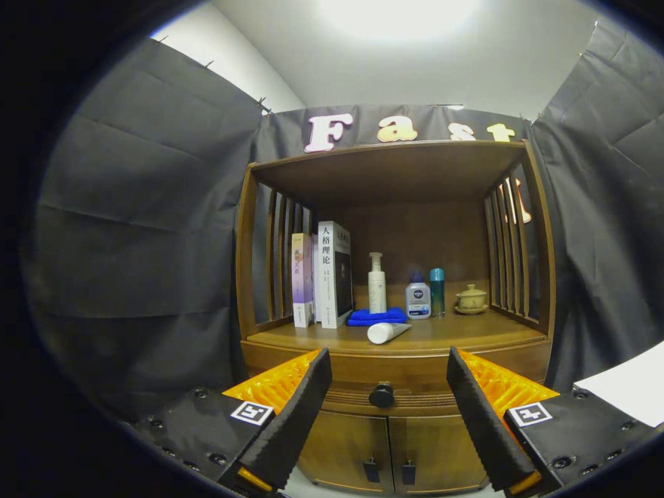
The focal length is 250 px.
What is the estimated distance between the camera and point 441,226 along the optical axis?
66.9 cm

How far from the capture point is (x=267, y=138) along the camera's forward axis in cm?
146.2

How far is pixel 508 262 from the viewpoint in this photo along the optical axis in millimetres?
462

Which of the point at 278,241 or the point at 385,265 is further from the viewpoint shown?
the point at 385,265

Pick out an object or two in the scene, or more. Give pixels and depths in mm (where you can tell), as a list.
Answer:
- saucer [471, 312]: 525 mm
- cabinet [395, 441]

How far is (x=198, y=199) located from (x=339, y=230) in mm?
770

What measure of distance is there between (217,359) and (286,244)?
680 mm

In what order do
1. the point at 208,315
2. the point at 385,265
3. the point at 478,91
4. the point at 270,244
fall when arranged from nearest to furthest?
the point at 270,244
the point at 385,265
the point at 208,315
the point at 478,91

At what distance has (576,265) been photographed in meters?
0.679

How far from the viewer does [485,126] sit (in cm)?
121.6

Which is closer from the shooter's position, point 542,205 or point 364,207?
point 542,205

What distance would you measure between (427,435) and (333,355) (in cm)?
23.7

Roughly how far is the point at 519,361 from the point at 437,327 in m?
0.211

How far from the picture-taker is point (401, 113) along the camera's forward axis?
1.408 metres

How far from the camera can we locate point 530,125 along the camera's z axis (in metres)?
1.120

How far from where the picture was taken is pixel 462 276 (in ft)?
2.056

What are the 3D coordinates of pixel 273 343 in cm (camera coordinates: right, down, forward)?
(-11.5, 19.2, 41.3)

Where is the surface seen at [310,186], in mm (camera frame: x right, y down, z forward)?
(-59, -175, 597)
